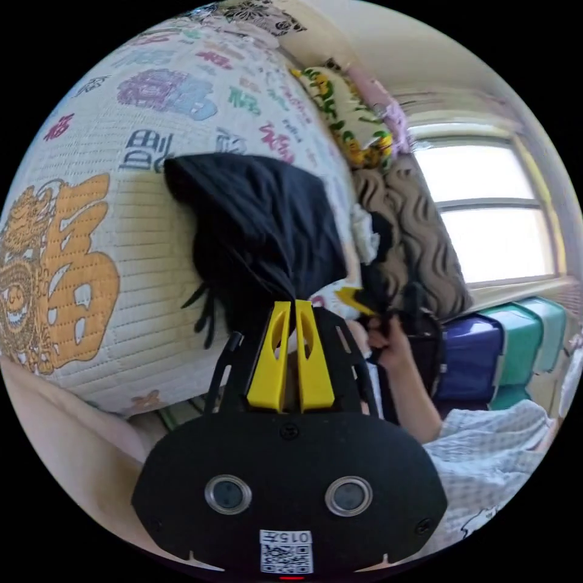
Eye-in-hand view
- distance from the surface at [193, 354] to the surface at [299, 164]? Report lengths in centimeters. Answer in JSON.
- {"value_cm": 49.6}
- Let me know the depth of the surface at [171, 343]. Report lengths in centimeters. Answer in JSON.
- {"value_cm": 14.5}
- Estimate the distance between the camera and the surface at [197, 298]. Report lengths in centimeters. Answer in JSON.
- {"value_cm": 17.2}
- Tell me the distance between the camera and the surface at [193, 354]. Report lengths in centimeters. Answer in JSON.
- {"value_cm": 16.6}
